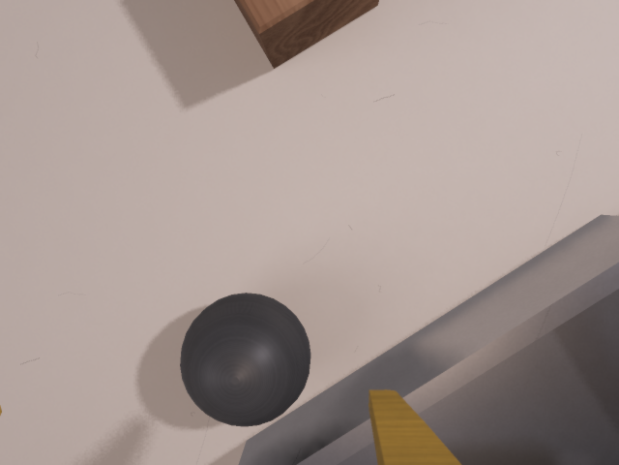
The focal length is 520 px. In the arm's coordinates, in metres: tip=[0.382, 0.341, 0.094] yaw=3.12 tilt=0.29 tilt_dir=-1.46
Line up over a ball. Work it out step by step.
Ball: pixel (245, 359)
Going straight down, the gripper lands at: (241, 319)
Gap right in the picture ≈ 0.002 m
Gap up in the picture ≈ -0.010 m
Picture right, in the arm's axes = (cos(yaw), sin(yaw)) = (cos(3.12), sin(3.12)) = (-1.000, 0.022)
Picture up, in the arm's axes = (-sin(yaw), cos(yaw)) = (-0.022, -1.000)
Move = gap right × picture right + gap up × picture up = 0.002 × (-1.000, 0.022) + (-0.010) × (-0.022, -1.000) = (-0.002, 0.010) m
New position = tip + move = (0.382, 0.341) + (-0.002, 0.010) = (0.380, 0.351) m
Length of the move = √((-0.002)² + 0.010²) = 0.010 m
Lined up to begin with (within 0.02 m)? 0.010 < 0.02, so yes
